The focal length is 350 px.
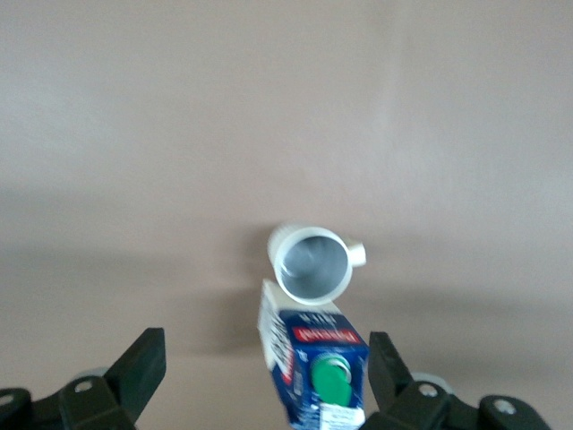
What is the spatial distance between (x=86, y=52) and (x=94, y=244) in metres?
0.225

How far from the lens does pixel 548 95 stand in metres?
0.509

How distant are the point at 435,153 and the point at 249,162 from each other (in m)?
0.261

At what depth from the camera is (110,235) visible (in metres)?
0.425

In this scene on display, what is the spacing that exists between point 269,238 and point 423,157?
24.3 centimetres

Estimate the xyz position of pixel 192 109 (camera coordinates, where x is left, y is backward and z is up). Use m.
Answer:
(0.118, -0.424, 0.134)

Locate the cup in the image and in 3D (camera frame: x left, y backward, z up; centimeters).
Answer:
(310, 262), at (-2.8, -47.1, -6.0)

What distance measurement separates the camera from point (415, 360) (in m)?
0.521

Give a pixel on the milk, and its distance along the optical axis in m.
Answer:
(312,363), 0.279 m

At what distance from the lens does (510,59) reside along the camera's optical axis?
49.1 cm

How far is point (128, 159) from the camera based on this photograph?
0.418 m

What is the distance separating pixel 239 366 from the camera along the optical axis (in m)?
0.474

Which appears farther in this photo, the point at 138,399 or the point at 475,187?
the point at 475,187

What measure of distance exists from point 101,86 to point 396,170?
0.386m

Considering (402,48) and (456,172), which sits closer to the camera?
(402,48)

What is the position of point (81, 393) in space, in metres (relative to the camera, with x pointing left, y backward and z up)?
(0.061, -0.101, -0.051)

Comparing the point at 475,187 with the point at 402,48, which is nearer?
the point at 402,48

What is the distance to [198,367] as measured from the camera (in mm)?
464

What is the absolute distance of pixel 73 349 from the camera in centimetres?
43.4
